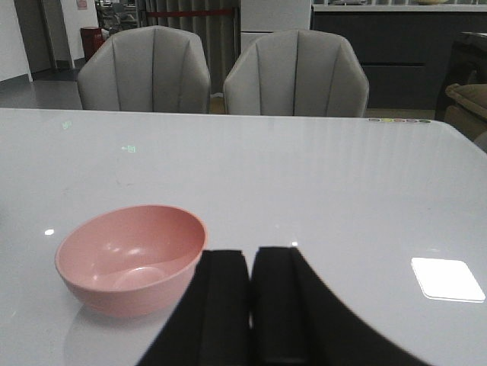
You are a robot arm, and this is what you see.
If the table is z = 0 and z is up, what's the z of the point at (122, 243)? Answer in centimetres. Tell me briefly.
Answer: Its height is 3.4 cm.
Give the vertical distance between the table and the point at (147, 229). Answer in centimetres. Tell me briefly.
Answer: It's 3.7 cm up.
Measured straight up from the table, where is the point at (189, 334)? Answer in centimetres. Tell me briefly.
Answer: Its height is 20.0 cm.
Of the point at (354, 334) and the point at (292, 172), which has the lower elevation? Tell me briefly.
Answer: It's the point at (292, 172).
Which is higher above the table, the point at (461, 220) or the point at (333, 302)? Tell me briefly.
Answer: The point at (333, 302) is higher.
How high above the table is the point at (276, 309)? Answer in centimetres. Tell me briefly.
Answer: It's 19.4 cm up.
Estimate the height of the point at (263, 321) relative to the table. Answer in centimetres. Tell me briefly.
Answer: Its height is 19.4 cm.
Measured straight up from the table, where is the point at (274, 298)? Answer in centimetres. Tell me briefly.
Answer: It's 19.4 cm up.
